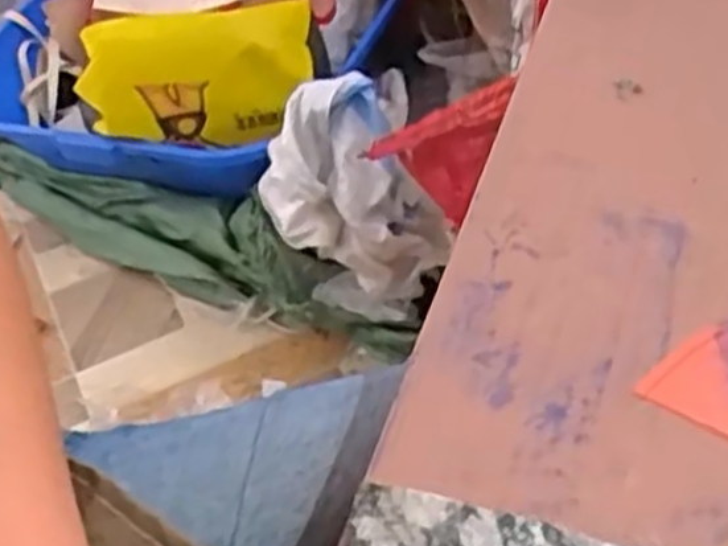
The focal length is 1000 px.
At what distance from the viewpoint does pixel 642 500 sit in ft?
1.102

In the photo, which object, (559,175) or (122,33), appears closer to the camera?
(559,175)

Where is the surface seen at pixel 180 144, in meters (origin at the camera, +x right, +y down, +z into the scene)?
(-0.211, -0.148, 1.175)

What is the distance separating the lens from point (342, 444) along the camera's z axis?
45.6 centimetres

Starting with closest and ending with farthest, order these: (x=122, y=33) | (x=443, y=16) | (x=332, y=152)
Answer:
(x=332, y=152) → (x=122, y=33) → (x=443, y=16)

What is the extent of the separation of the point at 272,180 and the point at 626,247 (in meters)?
0.685

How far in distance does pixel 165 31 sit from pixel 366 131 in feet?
0.955

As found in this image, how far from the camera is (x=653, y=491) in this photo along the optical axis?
0.337 metres

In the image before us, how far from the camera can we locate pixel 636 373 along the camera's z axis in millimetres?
365

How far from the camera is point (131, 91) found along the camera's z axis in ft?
3.760

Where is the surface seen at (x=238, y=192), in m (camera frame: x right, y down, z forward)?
(-0.152, -0.098, 1.234)

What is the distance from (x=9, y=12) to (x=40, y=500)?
1.269 meters

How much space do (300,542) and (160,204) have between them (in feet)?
2.987

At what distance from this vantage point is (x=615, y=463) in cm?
34.5

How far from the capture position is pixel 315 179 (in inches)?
40.53

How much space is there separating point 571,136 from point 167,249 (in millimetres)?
912

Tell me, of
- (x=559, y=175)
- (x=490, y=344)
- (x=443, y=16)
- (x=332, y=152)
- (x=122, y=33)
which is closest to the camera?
(x=490, y=344)

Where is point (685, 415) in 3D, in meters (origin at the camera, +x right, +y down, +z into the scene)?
(0.115, 0.051, 0.354)

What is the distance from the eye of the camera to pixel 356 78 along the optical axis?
3.314 ft

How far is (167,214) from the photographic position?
128.9 cm

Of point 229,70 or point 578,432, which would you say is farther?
point 229,70

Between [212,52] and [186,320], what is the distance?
13.76 inches

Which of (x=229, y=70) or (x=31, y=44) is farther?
(x=31, y=44)
